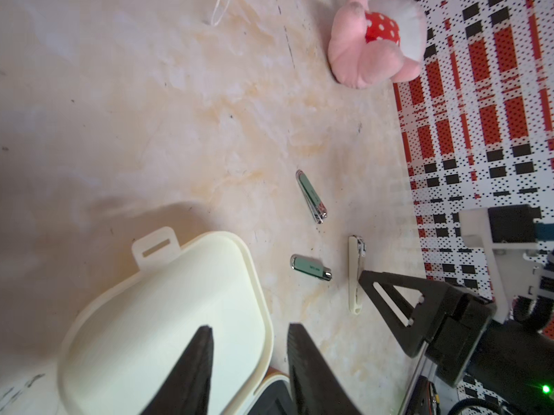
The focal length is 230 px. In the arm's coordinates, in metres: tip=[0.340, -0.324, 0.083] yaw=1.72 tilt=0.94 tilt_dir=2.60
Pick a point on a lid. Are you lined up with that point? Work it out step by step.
Lid: pixel (165, 323)
Going straight down, the gripper lands at: (180, 311)
Offset right in the image ≈ -0.010 m
Offset up in the image ≈ -0.006 m
Image right, in the arm's axes = (cos(yaw), sin(yaw)) = (cos(1.72), sin(1.72)) = (-0.149, 0.989)
Image up, in the arm's axes = (-sin(yaw), cos(yaw)) = (-0.989, -0.149)
Move = offset right × image right + offset up × image up = -0.010 × (-0.149, 0.989) + (-0.006) × (-0.989, -0.149) = (0.007, -0.009) m
New position = tip + move = (0.340, -0.324) + (0.007, -0.009) = (0.347, -0.333) m
Distance to move = √(0.007² + (-0.009)²) = 0.011 m
Lined up (within 0.02 m)? 0.011 < 0.02, so yes
